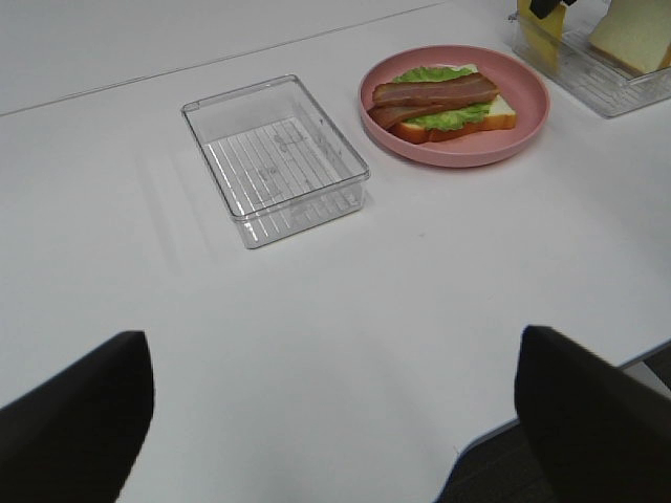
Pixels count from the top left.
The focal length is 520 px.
Of pixel (412,78) and pixel (233,209), the more remote from the camera is pixel (412,78).
The scene depth at pixel (656,291) is 0.43 m.
Of pixel (471,163) and pixel (73,453), nearest the camera position is pixel (73,453).
The z-distance from the camera to pixel (260,297) is 0.44 m.
In camera coordinates, pixel (634,243) has a depth of 0.46 m.
